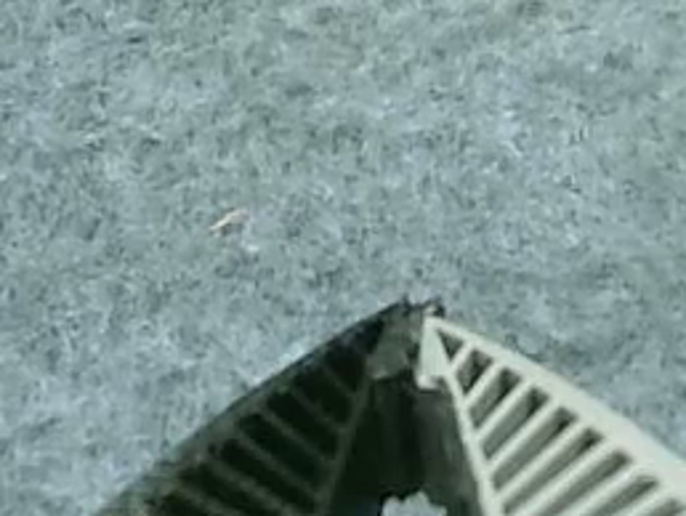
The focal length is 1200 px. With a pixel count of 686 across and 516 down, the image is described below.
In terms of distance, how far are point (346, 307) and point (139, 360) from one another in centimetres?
3.0

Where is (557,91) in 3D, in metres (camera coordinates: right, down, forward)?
(0.029, -0.022, 0.160)

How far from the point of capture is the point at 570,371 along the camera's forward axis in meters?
0.15

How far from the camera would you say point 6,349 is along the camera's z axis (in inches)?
7.00

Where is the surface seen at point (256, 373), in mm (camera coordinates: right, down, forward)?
(-11, 15, 165)

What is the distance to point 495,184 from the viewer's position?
15.9 centimetres

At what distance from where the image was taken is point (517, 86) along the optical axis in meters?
0.16

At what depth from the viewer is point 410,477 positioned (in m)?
0.12

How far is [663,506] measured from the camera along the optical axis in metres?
0.09

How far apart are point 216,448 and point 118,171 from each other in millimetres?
79

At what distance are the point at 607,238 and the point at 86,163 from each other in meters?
0.08

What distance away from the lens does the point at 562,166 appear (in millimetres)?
157

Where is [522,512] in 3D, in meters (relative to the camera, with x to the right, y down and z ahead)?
(0.014, 0.020, 0.097)

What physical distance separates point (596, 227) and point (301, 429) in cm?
5.7

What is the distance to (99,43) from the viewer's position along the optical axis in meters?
0.18

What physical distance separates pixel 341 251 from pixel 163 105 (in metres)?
0.04

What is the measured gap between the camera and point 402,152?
0.540 ft

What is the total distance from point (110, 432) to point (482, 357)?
69 millimetres
